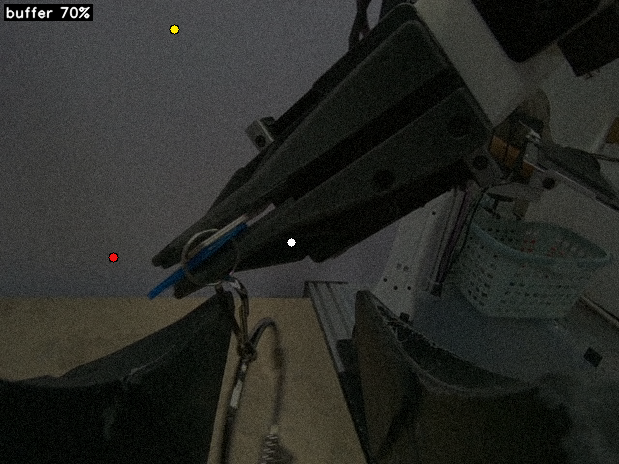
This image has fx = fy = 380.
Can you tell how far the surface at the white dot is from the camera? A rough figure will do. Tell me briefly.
Somewhere near 173 mm.
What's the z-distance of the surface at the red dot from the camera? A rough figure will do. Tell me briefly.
Roughly 721 mm.
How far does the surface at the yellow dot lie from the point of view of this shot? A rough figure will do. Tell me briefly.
Roughly 588 mm from the viewpoint.
